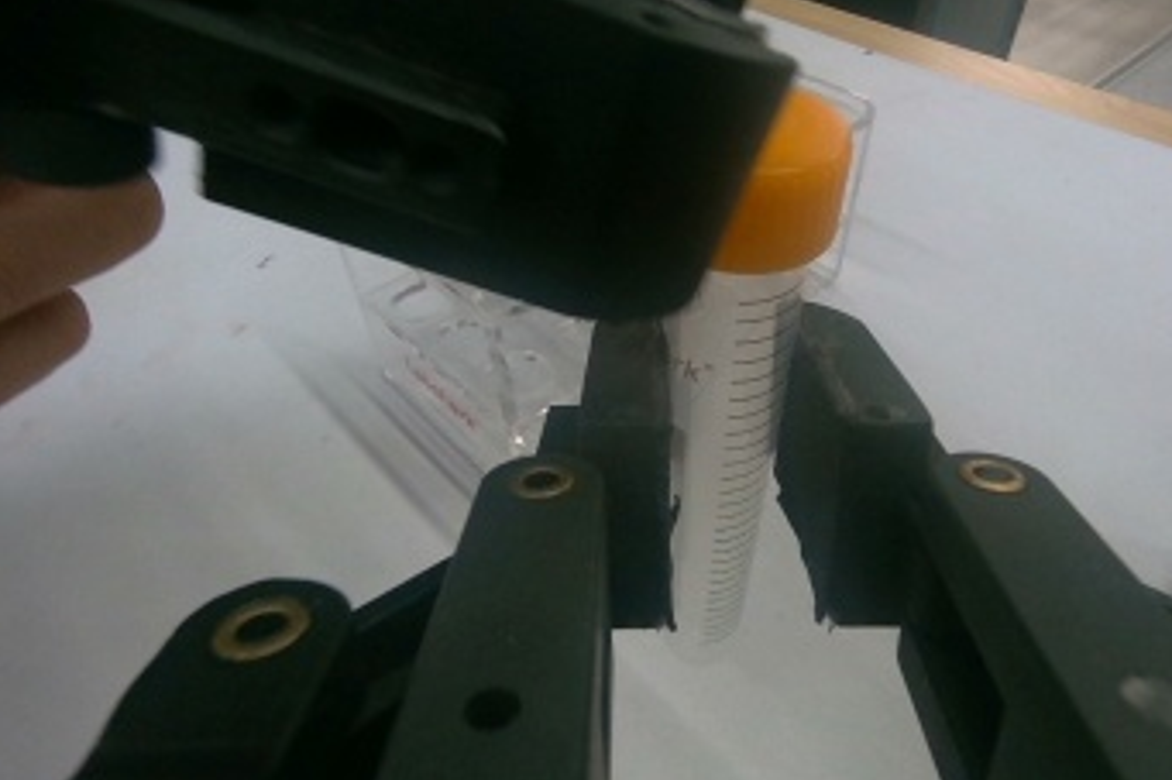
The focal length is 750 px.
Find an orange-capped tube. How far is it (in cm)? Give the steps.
Position in the image: (733, 331)
Endpoints: (670, 355), (784, 383)
Span in pixels = √((784 - 670)² + (383 - 355)²) = 117 px
Real span ≈ 1.3 cm
Distance from the camera = focal length · real span / span in pixels = 750 · 1.3 / 117 = 8.3 cm
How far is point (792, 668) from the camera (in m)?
0.184
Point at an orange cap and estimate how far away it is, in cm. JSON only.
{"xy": [788, 211], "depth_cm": 6.5}
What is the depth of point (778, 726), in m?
0.174
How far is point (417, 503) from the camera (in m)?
0.216
